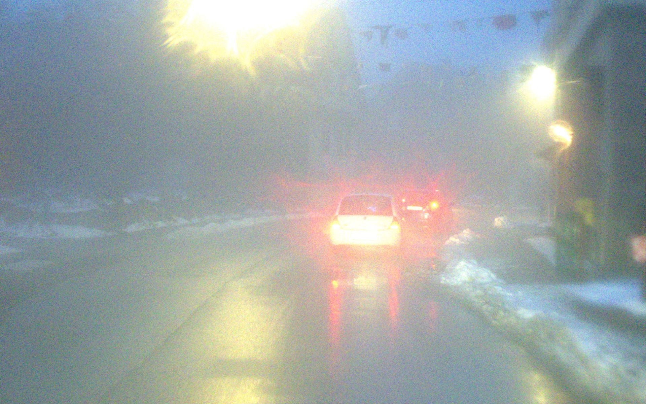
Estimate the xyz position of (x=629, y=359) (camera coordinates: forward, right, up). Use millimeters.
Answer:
(9553, 2559, -1326)

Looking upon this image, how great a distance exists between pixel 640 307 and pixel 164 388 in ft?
23.9

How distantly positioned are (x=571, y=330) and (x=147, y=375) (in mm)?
4532

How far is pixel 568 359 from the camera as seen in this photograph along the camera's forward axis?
1008 cm

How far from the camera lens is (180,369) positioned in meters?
9.41

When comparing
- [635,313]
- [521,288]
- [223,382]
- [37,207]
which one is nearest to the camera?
[223,382]

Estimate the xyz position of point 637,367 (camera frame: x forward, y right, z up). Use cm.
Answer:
(905, 248, -132)

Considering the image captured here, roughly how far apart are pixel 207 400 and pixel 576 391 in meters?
2.79

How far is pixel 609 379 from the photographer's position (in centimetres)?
870

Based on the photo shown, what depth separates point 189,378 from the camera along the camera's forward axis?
878cm

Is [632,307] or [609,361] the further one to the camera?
[632,307]

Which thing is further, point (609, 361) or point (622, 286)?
point (622, 286)

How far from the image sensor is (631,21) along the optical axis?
21.5 m

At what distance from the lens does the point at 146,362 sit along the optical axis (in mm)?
9694

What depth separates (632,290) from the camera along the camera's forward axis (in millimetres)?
16926

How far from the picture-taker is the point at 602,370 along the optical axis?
8983 millimetres

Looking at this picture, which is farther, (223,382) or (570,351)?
(570,351)

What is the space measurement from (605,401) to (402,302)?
16029 millimetres

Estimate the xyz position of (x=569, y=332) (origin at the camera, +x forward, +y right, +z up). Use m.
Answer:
(11.19, 2.41, -1.30)

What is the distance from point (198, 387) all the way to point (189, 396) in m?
0.64

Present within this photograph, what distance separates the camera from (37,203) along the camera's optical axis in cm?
2978

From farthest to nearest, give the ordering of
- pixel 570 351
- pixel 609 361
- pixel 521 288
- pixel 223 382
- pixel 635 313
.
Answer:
pixel 521 288
pixel 635 313
pixel 570 351
pixel 609 361
pixel 223 382

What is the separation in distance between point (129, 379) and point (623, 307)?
23.3ft
